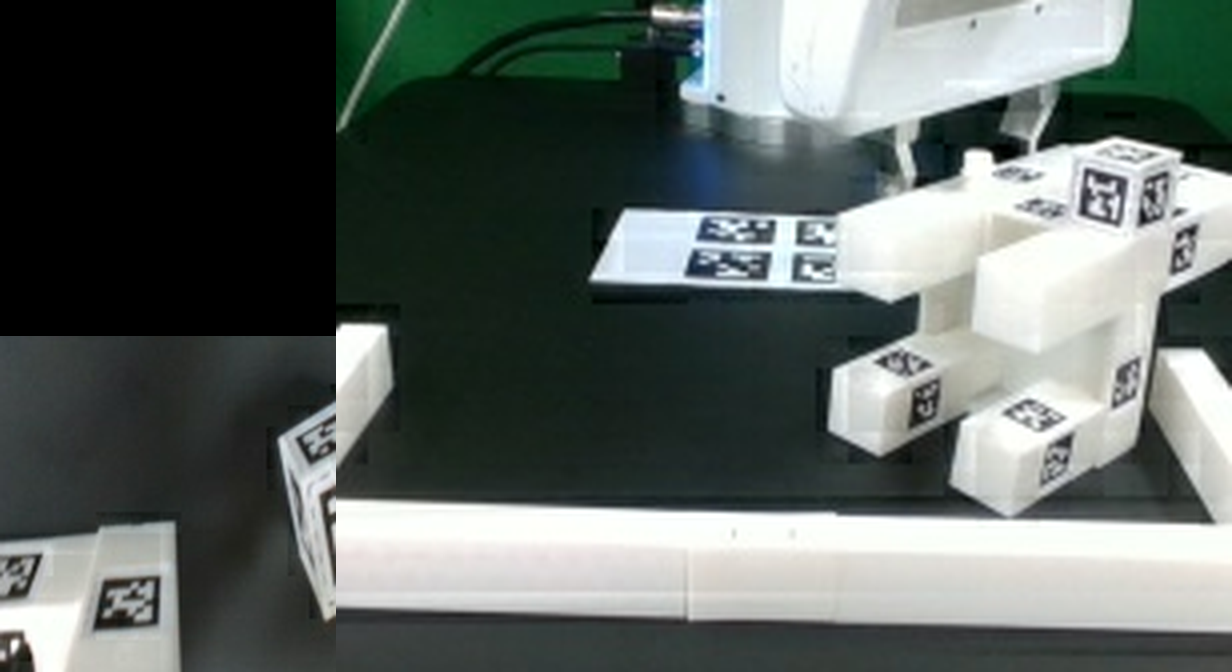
> How far does the surface at (313, 649) lie from the point of view of this shot?
18 centimeters
> Give the depth of the surface at (254, 436) relative to the camera.
16 centimeters
> In this picture, how far from the camera is the surface at (201, 494)?
17 centimeters
> If I'm looking through this camera, how far away is the surface at (228, 470)?
16 centimeters
> Estimate the distance from the camera to the surface at (228, 446).
16 centimeters
> Give me the range from the camera to the surface at (145, 462).
16 centimeters
